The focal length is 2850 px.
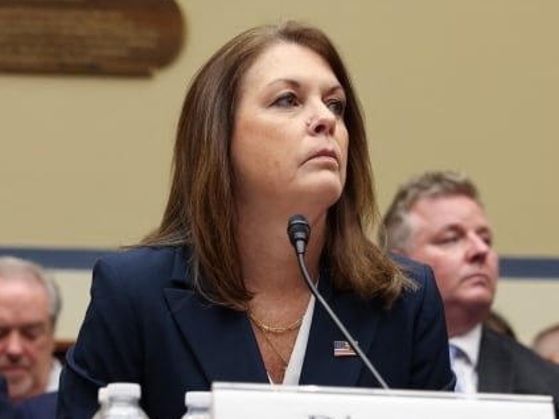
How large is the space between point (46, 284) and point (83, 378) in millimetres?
5773

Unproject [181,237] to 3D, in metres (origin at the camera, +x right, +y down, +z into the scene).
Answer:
(-0.20, 0.06, 5.80)

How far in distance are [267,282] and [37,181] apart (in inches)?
274

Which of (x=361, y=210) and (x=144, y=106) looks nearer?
(x=361, y=210)

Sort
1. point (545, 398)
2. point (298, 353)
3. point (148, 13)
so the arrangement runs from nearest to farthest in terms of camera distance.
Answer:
point (545, 398), point (298, 353), point (148, 13)

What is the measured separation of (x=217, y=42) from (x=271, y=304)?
23.5ft

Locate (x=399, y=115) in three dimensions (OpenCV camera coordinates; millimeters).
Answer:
(543, -423, 12846)

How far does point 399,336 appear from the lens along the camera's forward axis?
223 inches

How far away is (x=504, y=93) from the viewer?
1295 centimetres

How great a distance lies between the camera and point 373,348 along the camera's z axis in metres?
5.57

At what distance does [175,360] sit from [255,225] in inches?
17.0

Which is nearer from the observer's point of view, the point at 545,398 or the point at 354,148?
the point at 545,398

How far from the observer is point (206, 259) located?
18.4 feet

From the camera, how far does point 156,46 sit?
1266cm

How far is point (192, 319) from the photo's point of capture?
547 cm

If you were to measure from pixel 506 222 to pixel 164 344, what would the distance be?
7.51 metres

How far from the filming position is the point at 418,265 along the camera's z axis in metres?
6.03

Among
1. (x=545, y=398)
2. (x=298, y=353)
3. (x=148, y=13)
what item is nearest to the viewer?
(x=545, y=398)

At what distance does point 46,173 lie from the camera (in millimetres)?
12594

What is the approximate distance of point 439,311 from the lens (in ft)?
19.3

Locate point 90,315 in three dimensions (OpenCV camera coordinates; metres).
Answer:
(-0.37, 0.20, 5.53)

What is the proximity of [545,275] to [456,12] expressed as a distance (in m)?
1.28
